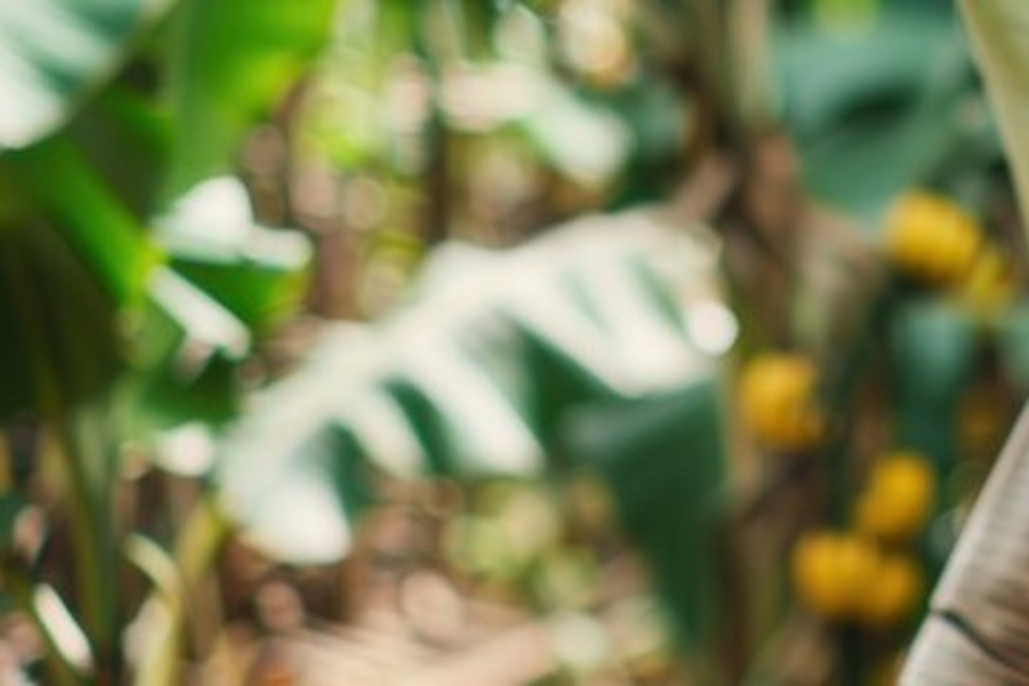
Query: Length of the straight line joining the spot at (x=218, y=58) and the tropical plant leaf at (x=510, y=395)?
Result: 0.54 metres
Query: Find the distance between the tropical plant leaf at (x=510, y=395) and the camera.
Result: 2.82 metres
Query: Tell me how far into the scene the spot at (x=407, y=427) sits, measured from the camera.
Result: 2.73 metres
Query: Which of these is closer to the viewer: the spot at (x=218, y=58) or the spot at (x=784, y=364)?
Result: the spot at (x=218, y=58)
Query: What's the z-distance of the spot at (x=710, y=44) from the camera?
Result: 3.12 metres
